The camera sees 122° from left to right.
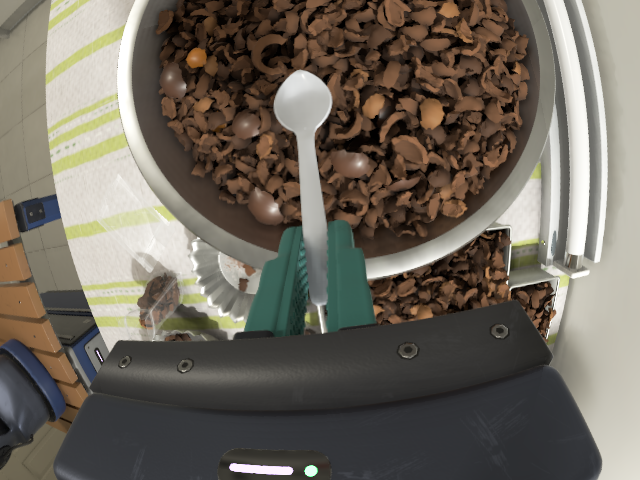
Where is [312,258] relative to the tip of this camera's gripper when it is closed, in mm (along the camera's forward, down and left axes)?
(-15, 8, 3)

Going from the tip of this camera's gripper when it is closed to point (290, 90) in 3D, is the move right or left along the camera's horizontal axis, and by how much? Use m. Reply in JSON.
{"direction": "left", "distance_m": 0.019}

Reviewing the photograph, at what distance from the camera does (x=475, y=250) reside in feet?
0.940

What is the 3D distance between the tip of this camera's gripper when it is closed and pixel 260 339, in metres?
0.090

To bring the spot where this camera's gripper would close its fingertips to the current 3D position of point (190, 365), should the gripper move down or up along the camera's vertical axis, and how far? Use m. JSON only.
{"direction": "down", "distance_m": 0.029}

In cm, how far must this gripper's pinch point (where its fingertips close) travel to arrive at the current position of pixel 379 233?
12.6

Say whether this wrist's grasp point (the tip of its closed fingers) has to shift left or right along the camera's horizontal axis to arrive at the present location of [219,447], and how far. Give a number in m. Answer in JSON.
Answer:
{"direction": "left", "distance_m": 0.017}

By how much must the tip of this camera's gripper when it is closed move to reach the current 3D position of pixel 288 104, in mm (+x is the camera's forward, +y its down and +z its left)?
(25, -87, 20)

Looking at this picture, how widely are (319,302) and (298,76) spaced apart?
147mm

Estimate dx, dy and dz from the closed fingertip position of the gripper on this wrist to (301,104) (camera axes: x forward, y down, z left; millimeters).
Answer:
(26, -87, 11)

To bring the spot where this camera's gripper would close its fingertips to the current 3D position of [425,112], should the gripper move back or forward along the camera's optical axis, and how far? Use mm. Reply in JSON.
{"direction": "forward", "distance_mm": 38}

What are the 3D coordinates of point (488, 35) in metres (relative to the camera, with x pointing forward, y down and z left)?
(0.170, -0.159, -0.131)

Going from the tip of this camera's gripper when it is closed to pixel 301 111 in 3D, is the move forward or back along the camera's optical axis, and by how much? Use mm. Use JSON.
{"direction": "forward", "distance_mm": 24}

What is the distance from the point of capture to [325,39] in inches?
7.70

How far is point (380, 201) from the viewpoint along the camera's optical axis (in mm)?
249

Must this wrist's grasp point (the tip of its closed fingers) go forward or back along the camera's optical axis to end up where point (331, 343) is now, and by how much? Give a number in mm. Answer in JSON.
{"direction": "back", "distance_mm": 90}

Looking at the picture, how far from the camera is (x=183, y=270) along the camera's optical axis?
37.4cm

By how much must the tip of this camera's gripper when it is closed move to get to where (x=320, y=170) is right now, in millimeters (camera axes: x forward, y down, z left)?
(90, -57, -1)
